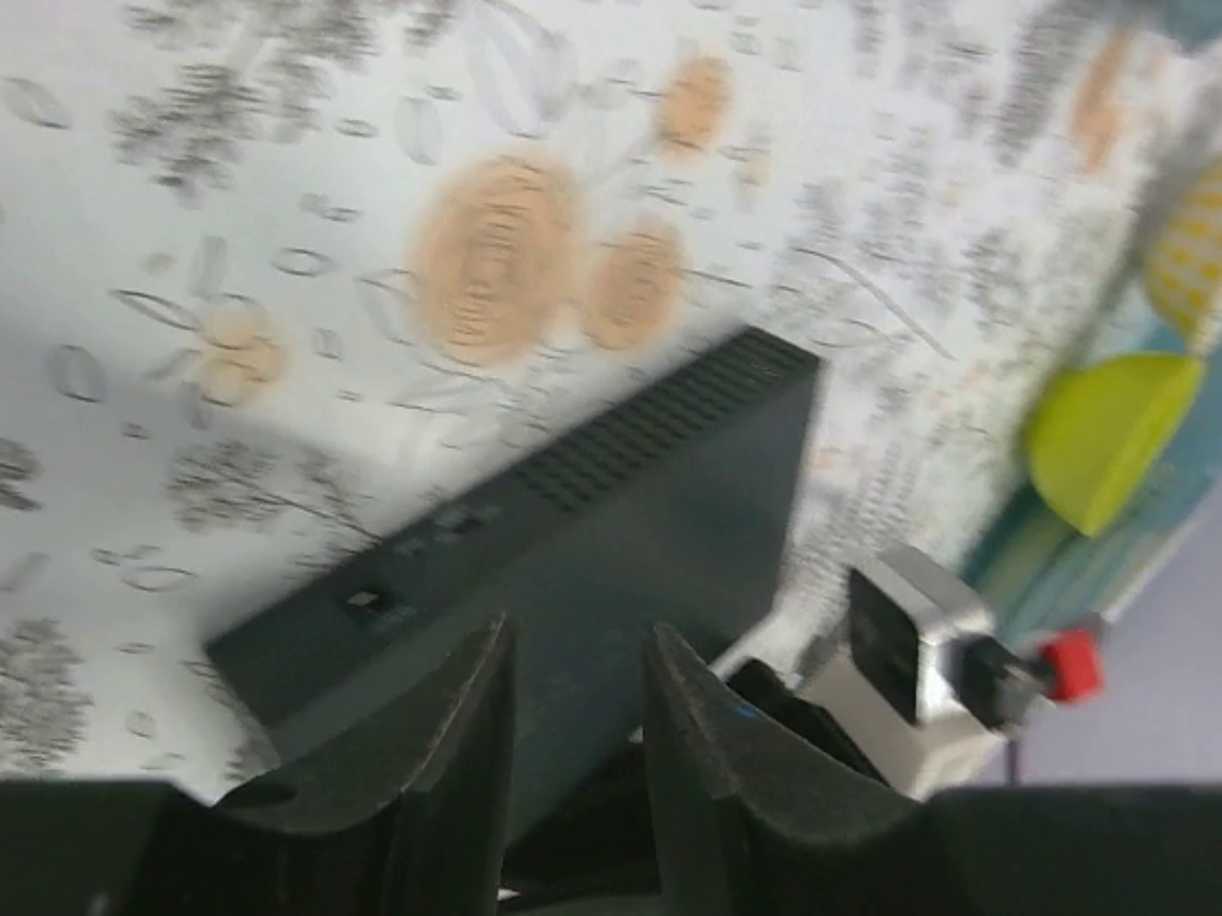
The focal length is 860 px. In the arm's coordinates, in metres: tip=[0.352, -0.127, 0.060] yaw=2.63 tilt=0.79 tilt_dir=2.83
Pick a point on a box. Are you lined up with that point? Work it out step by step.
Box: at (578, 503)
Where the gripper would land, going straight down: (461, 547)
Gap right in the image ≈ 0.027 m
Gap up in the image ≈ -0.002 m
Image right, in the arm's axes = (cos(yaw), sin(yaw)) = (cos(2.63), sin(2.63)) = (-0.872, 0.490)
Image up, in the arm's axes = (-sin(yaw), cos(yaw)) = (-0.490, -0.872)
Move = gap right · image right + gap up · image up = 0.027 · (-0.872, 0.490) + (-0.002) · (-0.490, -0.872) = (-0.023, 0.015) m
Target = tip + move = (0.352, -0.127) + (-0.023, 0.015) = (0.329, -0.112) m
Length of the move = √((-0.023)² + 0.015²) = 0.027 m
Lined up (within 0.02 m)? 0.027 ≥ 0.02, so no
